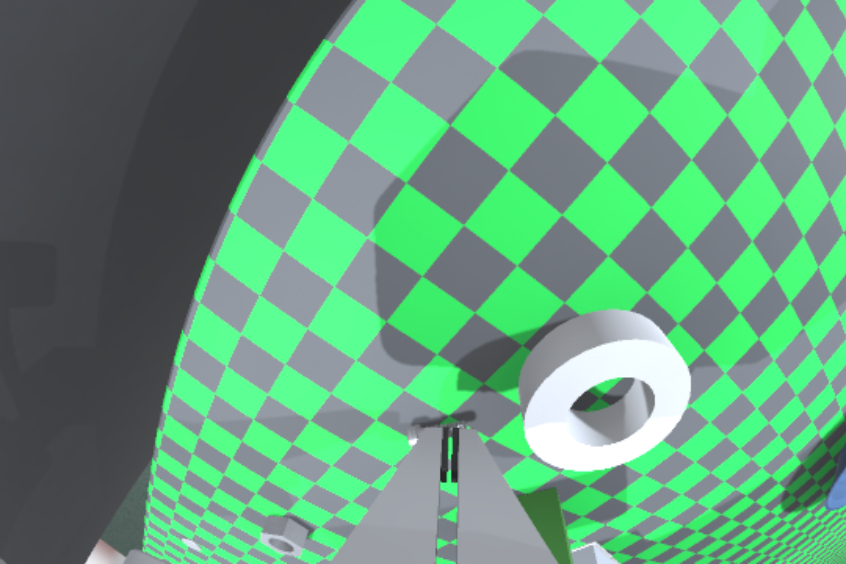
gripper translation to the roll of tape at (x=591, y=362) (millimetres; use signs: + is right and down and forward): 42, -30, -2
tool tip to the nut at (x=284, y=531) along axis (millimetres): 10
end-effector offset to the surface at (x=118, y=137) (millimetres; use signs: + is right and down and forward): -334, -121, 205
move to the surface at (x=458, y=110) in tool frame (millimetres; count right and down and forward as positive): 2, -100, 16
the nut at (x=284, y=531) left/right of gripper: left
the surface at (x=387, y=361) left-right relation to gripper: left
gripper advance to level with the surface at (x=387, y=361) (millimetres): 18
